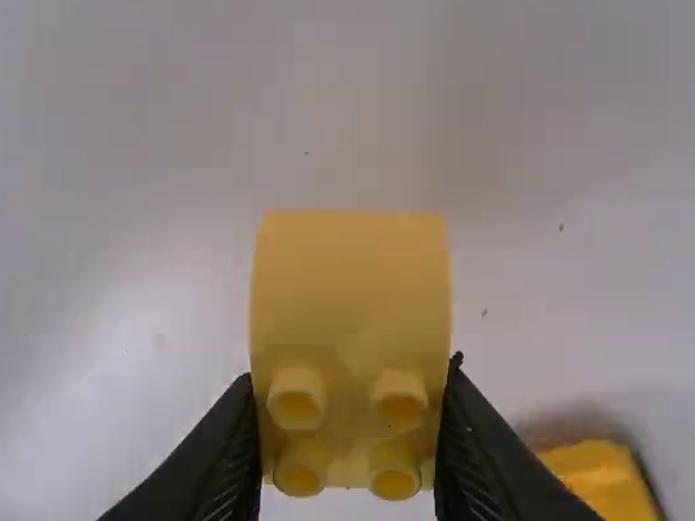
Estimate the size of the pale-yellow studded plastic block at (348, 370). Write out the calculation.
Actual span: about 4.7 cm
Edges: (345, 486), (353, 212)
Span in the image = sqrt((353 - 345)^2 + (486 - 212)^2) = 274 px
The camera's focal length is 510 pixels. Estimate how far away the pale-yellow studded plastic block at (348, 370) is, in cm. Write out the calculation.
Depth = focal length * actual span / span in the image = 510 * 4.7 / 274 = 8.7 cm
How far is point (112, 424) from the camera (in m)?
0.176
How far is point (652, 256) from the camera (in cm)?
12.6
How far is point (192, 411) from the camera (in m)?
0.168
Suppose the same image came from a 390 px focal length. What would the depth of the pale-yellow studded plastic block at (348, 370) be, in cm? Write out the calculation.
Depth = focal length * actual span / span in the image = 390 * 4.7 / 274 = 6.7 cm
